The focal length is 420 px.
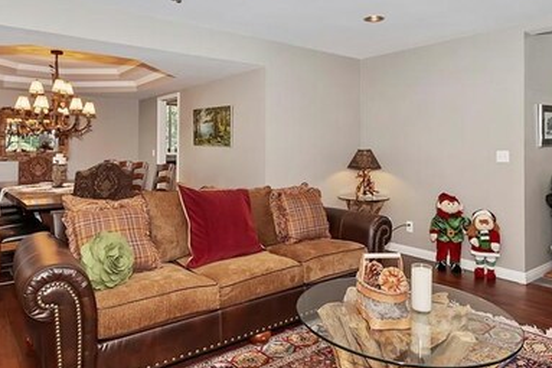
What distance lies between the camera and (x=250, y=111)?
16.0ft

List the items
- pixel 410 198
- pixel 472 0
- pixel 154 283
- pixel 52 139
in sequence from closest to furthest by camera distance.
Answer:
1. pixel 154 283
2. pixel 472 0
3. pixel 410 198
4. pixel 52 139

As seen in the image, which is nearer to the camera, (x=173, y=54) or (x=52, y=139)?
(x=173, y=54)

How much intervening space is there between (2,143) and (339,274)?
6.15m

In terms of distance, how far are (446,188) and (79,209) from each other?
3610 millimetres

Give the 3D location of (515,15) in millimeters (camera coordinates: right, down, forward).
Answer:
(2124, -1498, 3557)

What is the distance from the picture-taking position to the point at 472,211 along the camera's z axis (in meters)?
4.35

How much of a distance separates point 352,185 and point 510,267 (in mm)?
2035

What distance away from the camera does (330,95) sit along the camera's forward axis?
514 centimetres

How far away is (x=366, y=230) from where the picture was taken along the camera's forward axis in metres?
3.58

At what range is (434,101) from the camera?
4590 mm

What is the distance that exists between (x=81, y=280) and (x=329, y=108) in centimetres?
368

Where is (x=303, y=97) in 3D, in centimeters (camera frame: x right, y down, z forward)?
(33, -103, 491)

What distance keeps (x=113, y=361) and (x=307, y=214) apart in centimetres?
182

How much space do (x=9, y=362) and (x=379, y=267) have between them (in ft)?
7.39

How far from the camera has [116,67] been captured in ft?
22.4

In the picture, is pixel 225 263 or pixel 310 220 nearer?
pixel 225 263

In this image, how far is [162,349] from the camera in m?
2.45

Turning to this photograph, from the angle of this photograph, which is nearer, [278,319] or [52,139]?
[278,319]

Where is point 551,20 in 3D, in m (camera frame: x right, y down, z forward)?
(2.46, -1.45, 3.57)

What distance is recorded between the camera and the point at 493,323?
196cm

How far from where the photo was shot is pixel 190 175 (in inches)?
246

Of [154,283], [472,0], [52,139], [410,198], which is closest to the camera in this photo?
[154,283]
